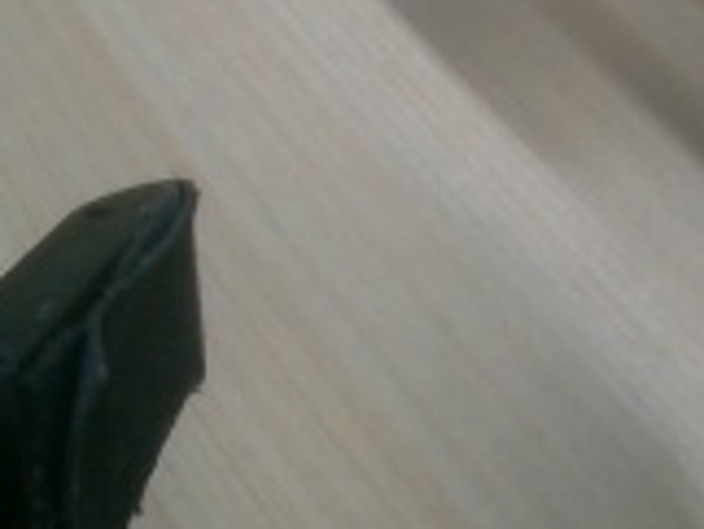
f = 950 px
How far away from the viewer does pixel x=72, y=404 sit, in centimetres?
7.3 centimeters
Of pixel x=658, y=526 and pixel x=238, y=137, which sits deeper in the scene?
pixel x=238, y=137
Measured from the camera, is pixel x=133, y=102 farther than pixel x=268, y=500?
yes
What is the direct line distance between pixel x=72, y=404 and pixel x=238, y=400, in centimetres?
8.6 centimeters
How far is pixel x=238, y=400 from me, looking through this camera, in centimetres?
15.8 centimeters
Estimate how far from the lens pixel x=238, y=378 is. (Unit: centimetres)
16.0 centimeters
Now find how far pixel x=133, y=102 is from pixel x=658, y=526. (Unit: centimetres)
11.7 centimeters
